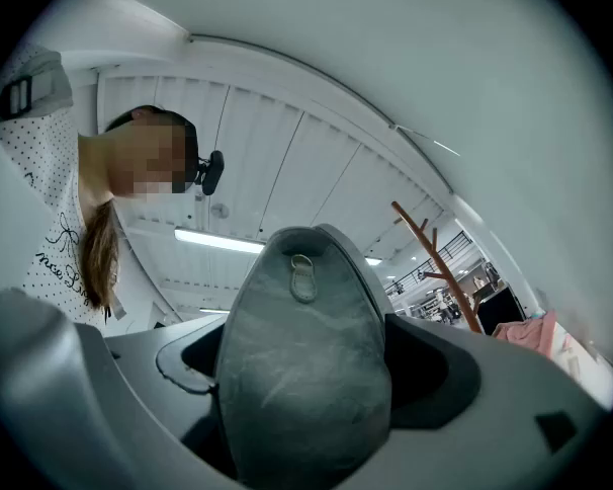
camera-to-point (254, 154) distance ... 1.47 meters.
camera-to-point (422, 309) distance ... 7.50 meters.
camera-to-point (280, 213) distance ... 2.16 meters.
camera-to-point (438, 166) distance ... 1.39 meters.
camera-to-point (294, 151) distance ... 1.54 meters.
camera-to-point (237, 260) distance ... 2.79 meters.
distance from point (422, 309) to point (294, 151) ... 10.41 meters.
